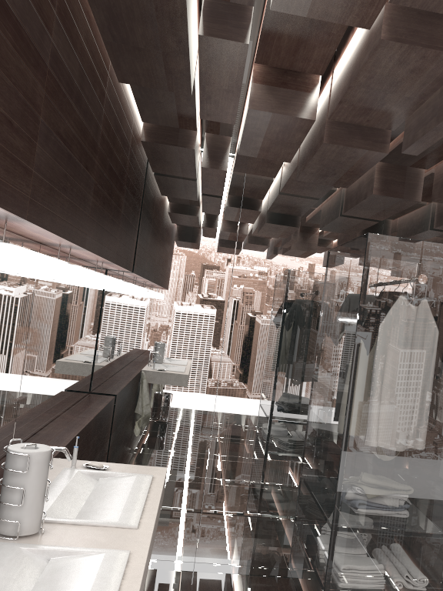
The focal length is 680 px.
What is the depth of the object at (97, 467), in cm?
287.0
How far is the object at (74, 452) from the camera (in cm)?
283.0
